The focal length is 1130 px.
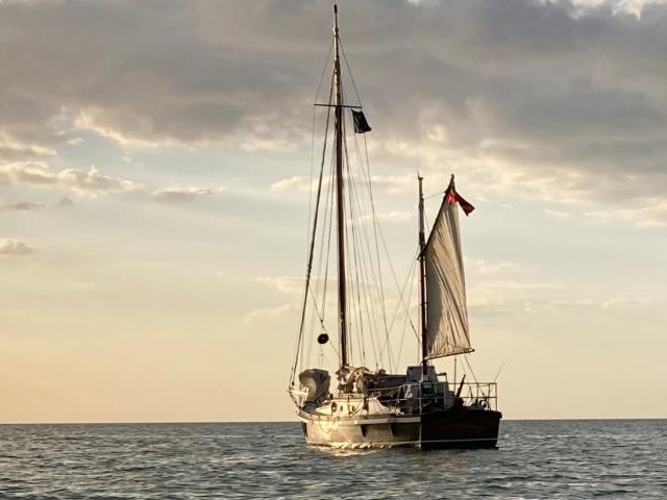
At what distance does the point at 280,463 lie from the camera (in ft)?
257

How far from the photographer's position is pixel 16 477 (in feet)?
232

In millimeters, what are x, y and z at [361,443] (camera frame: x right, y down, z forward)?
(1827, 12783, 74683)

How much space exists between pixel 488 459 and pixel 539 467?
3.90 metres

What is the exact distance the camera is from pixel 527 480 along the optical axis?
59659mm

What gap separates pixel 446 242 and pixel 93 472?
92.4ft

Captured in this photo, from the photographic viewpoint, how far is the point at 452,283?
7685 cm

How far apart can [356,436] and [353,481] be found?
17.2 m

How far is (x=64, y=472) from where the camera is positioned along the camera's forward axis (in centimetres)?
7455

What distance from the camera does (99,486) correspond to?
62.2m

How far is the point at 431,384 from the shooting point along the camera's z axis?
73.7 metres

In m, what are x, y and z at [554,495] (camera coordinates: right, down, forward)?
(10.41, 11.54, 53.06)

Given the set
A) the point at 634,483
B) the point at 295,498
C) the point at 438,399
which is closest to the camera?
the point at 295,498

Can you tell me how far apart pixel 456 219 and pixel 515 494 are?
28.0 m

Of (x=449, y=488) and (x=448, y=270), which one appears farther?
(x=448, y=270)

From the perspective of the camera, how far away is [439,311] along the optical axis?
77.4 meters

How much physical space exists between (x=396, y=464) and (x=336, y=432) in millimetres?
12861

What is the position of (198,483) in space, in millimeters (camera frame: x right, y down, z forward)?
(-7433, 12888, 62239)

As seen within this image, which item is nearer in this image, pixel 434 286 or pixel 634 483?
pixel 634 483

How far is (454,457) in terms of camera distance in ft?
223

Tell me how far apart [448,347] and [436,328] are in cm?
158

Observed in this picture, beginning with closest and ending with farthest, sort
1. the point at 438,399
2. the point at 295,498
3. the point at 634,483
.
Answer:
the point at 295,498
the point at 634,483
the point at 438,399

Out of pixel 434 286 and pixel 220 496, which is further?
pixel 434 286
